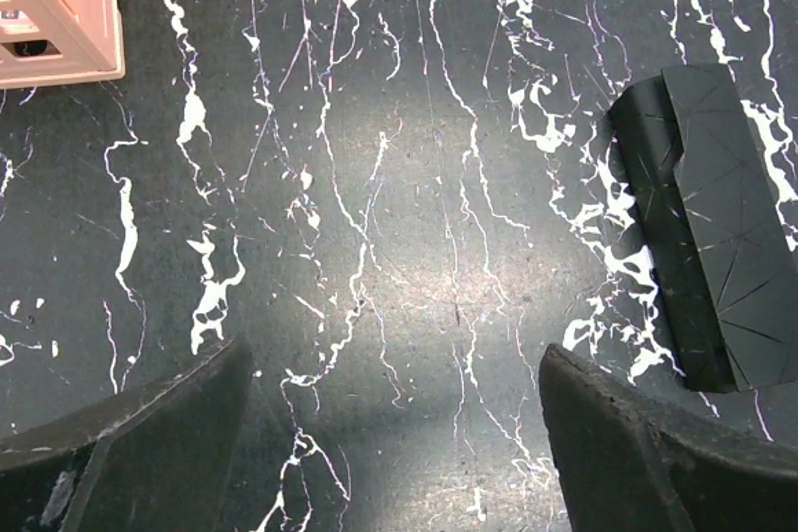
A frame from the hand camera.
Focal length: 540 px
Does aligning the hand with the smooth black case @ 740,318 involve moving right?
Answer:
yes
What's the approach-axis offset to the smooth black case @ 740,318 from the fingertips?
Answer:
approx. 6.7 cm
